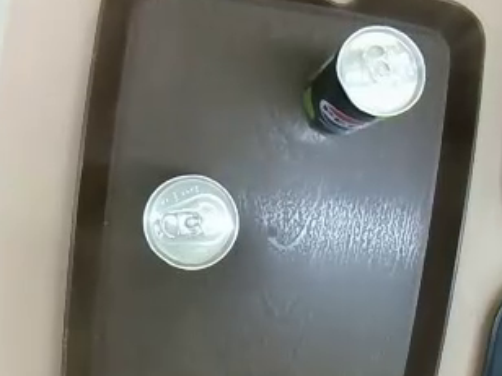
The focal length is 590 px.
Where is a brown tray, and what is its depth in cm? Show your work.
Location: (295, 349)
Endpoints: (79, 200), (457, 248)
Apparent size = sqrt((457 - 79)**2 + (248 - 200)**2) = 381 px
Actual size ~ 28.6 cm
Depth = focal length * actual size / apparent size = 590 * 28.6 / 381 = 44.3 cm
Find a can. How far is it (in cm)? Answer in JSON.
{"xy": [372, 80], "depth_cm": 31.3}
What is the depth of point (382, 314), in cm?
45.8
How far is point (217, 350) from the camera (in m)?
0.456
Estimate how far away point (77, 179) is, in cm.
40.6
